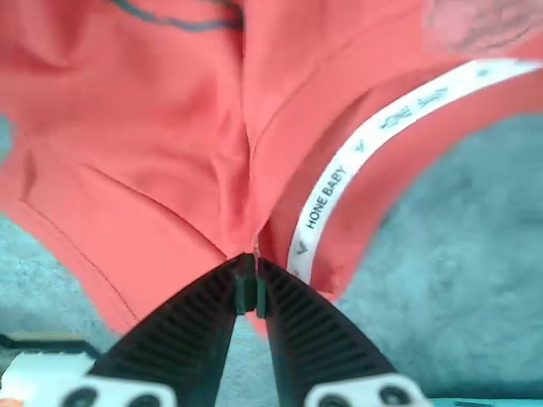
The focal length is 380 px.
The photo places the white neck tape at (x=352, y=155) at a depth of 14.2 centimetres.
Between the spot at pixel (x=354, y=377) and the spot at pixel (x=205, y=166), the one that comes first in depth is the spot at pixel (x=354, y=377).
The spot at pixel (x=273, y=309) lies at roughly 10.6 centimetres from the camera.
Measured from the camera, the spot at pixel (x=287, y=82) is 13.1 centimetres away.
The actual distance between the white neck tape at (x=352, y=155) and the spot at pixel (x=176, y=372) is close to 9.5 centimetres.
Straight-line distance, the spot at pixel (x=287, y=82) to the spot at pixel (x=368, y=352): 8.9 centimetres.
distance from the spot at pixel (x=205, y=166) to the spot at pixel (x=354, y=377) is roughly 10.5 centimetres
